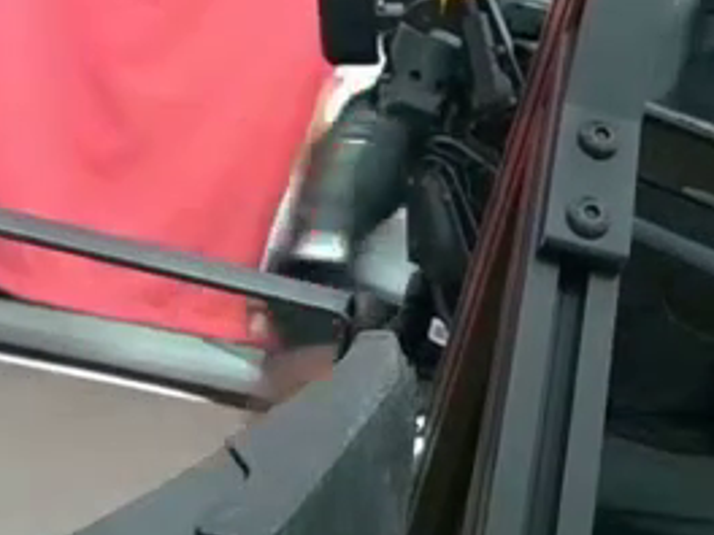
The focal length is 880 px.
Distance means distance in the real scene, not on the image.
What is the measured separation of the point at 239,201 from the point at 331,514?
1775 mm

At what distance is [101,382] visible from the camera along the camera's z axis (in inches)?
65.73

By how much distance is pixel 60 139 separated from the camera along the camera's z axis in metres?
1.75

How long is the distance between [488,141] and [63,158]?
146.7 cm

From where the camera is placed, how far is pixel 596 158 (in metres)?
0.16

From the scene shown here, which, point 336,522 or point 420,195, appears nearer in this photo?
point 336,522

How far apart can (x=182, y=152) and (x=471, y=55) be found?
4.630 feet

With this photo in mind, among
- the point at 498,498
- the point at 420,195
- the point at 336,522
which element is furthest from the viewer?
the point at 420,195

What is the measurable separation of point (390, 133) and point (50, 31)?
4.525ft

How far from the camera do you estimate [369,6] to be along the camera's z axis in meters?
0.46

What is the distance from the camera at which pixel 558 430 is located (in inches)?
5.60

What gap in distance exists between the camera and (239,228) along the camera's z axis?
184.6cm

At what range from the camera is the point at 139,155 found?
1774mm

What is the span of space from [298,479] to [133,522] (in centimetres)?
1.2

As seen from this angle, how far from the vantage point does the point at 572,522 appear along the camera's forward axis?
0.13 m

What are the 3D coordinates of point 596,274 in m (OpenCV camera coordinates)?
(0.044, 0.001, 0.157)

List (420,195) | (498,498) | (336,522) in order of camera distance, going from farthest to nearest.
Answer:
(420,195)
(498,498)
(336,522)

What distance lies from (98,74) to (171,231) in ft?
1.08

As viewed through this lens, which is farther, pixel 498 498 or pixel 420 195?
pixel 420 195

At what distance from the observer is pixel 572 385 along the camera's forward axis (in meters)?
0.14

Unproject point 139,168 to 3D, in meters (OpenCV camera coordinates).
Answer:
(-0.409, -0.193, 1.783)

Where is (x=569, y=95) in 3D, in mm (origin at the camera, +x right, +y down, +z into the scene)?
(42, -34, 167)
